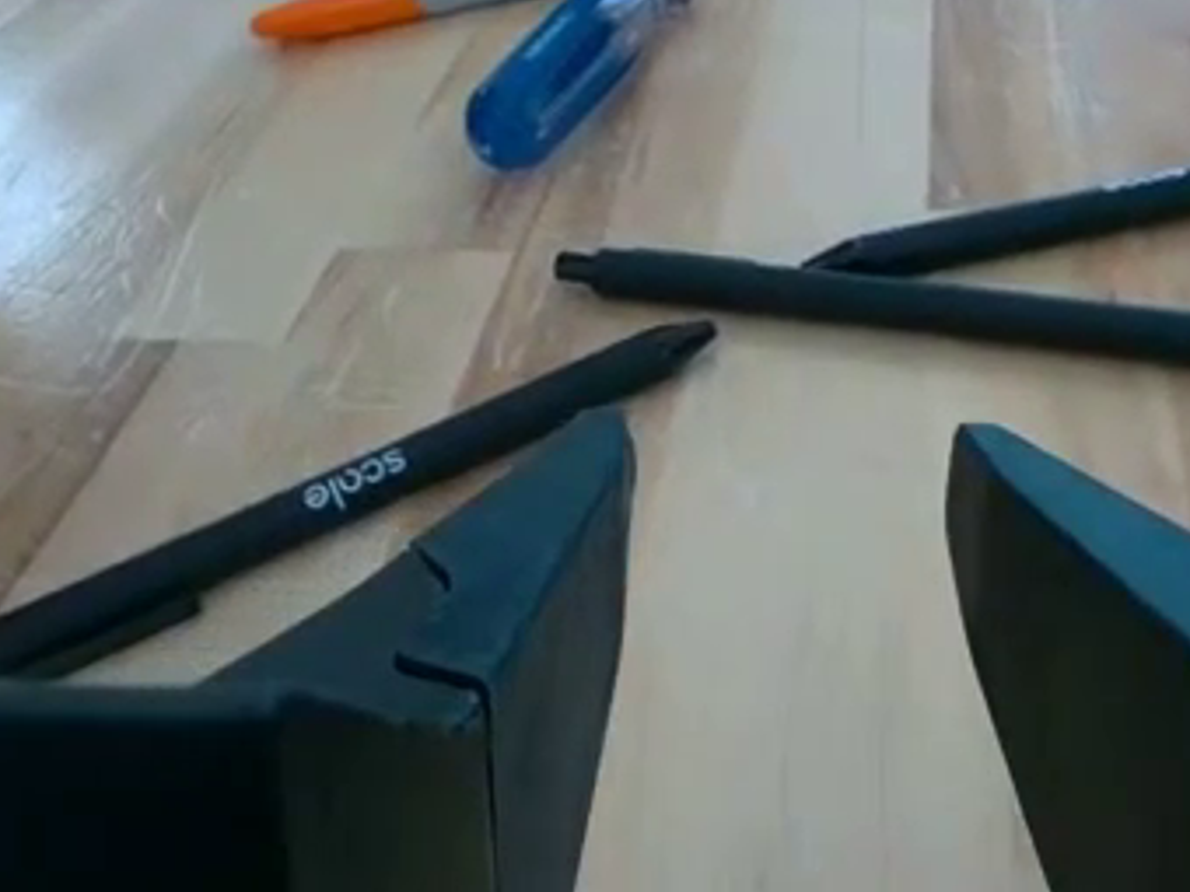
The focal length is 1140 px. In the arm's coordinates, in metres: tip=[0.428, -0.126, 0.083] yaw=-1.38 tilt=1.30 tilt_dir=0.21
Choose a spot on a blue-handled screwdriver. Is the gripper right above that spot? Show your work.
Blue-handled screwdriver: at (575, 54)
Spot straight below the gripper: (821, 861)
Offset right in the image ~ -0.044 m
Offset up in the image ~ 0.191 m
Image right, in the arm's axes = (cos(yaw), sin(yaw)) = (cos(-1.38), sin(-1.38)) = (0.190, -0.982)
Image up, in the arm's axes = (-sin(yaw), cos(yaw)) = (0.982, 0.190)
Move = offset right * image right + offset up * image up = -0.044 * (0.190, -0.982) + 0.191 * (0.982, 0.190) = (0.179, 0.079) m
Goal = tip + move = (0.428, -0.126) + (0.179, 0.079) = (0.607, -0.047) m
Distance to move = sqrt(0.179**2 + 0.079**2) = 0.196 m
Lined up (within 0.02 m)? 0.196 >= 0.02, so no
